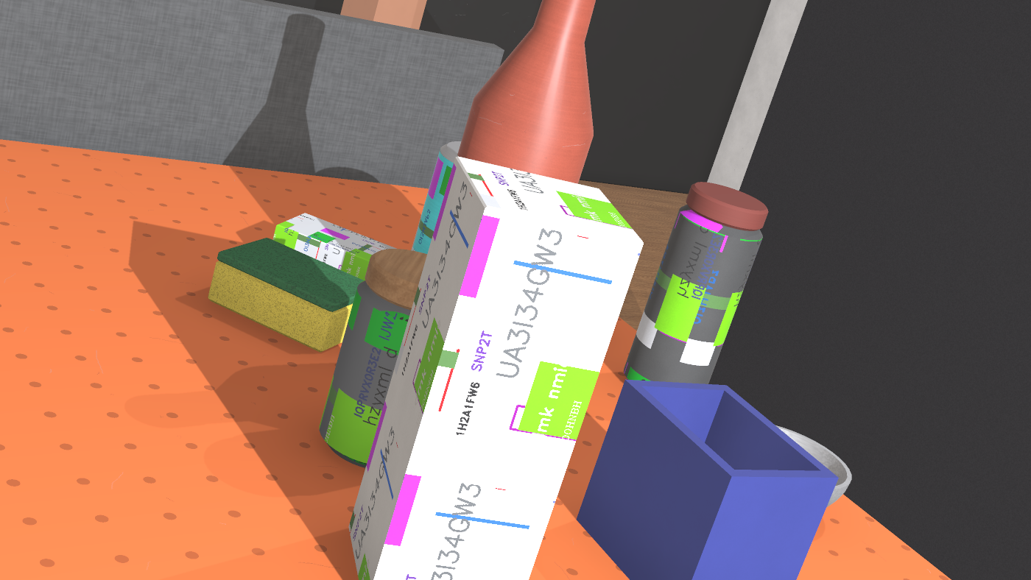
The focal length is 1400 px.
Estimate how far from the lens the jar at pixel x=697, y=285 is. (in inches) 37.4 in
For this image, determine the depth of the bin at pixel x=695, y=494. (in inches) 27.5 in
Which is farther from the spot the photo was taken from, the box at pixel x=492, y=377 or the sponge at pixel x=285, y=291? The sponge
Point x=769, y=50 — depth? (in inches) 164.5 in
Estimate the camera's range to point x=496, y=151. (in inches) 32.2 in
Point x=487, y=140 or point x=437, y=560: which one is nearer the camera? Point x=437, y=560
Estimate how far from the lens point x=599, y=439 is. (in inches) 35.3 in
